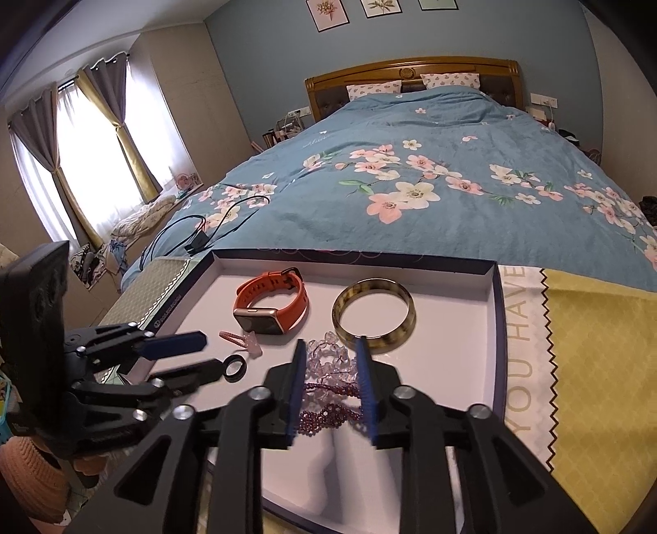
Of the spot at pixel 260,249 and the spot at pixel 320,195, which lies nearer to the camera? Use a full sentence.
Of the spot at pixel 260,249 and the spot at pixel 320,195, the camera is closer to the spot at pixel 260,249.
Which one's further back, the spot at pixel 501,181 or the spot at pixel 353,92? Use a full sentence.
Comparing the spot at pixel 353,92 and the spot at pixel 501,181, the more distant object is the spot at pixel 353,92.
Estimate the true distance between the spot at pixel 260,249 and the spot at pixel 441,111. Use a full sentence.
distance from the spot at pixel 260,249 to the spot at pixel 441,111 is roughly 58.1 inches
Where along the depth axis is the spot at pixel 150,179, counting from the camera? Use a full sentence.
The camera sees the spot at pixel 150,179 at a depth of 71.5 inches.
